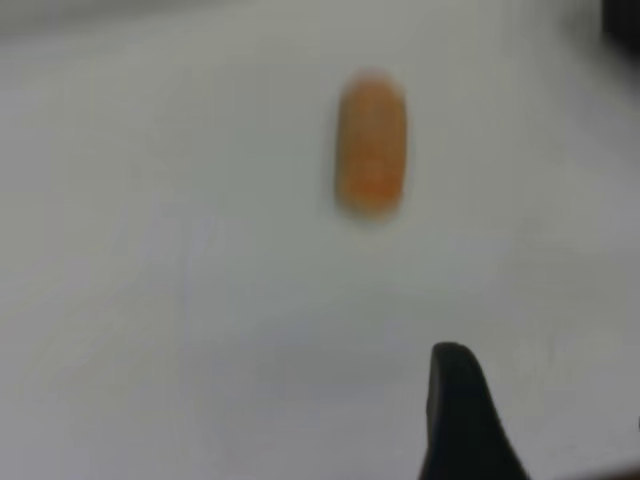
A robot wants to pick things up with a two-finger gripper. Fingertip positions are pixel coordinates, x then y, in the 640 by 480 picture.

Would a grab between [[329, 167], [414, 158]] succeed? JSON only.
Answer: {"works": true}

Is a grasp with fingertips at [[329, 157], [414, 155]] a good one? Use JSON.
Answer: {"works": true}

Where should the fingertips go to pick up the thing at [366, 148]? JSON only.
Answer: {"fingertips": [[327, 149], [417, 148]]}

